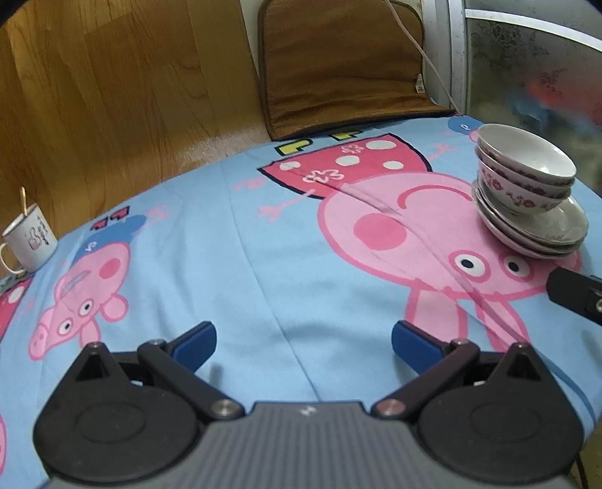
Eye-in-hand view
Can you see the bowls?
Yes
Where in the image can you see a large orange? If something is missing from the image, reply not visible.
not visible
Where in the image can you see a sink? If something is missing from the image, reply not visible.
not visible
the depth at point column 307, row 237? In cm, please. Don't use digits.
Twenty-three centimetres
